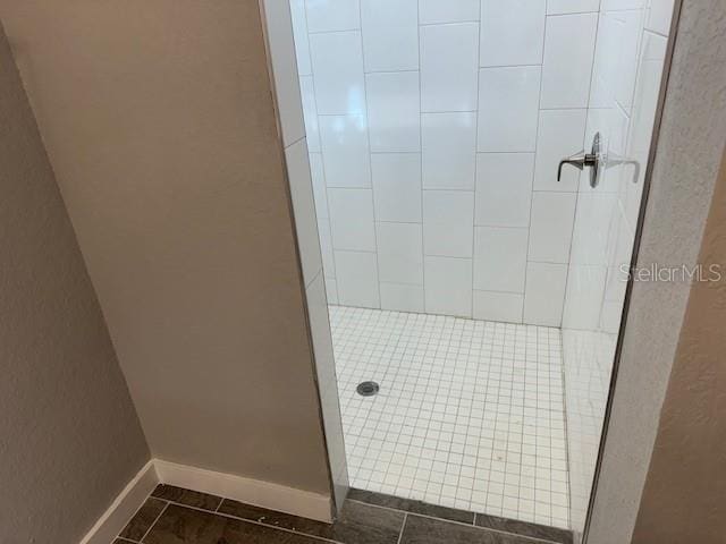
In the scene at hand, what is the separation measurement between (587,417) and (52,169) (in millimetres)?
1534

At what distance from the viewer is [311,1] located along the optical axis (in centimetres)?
214

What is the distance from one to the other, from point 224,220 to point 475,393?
134 cm

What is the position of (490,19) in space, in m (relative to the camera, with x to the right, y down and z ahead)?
(0.49, -0.97, 1.97)

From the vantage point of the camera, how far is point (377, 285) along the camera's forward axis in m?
2.69

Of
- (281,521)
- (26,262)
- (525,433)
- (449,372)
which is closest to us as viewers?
(26,262)

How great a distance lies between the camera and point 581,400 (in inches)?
60.6

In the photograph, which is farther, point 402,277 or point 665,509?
point 402,277

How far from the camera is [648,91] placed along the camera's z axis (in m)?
0.90

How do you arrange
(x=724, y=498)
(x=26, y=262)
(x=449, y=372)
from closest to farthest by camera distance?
(x=724, y=498) < (x=26, y=262) < (x=449, y=372)

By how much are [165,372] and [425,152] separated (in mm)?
1418

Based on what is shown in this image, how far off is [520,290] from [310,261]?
1488 mm

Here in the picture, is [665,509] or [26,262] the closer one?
[665,509]

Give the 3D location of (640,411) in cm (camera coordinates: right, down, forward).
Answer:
(46, 23, 84)

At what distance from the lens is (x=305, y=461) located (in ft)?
4.91

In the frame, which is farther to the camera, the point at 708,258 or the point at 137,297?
the point at 137,297

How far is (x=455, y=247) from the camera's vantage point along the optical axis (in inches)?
96.0

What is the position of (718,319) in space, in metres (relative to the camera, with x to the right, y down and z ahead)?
(0.44, 0.06, 0.63)

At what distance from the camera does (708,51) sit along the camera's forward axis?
0.60 metres

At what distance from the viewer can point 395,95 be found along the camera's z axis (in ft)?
7.23

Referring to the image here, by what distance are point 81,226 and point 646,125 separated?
131 cm

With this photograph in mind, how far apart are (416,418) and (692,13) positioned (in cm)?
162

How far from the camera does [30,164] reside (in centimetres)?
120
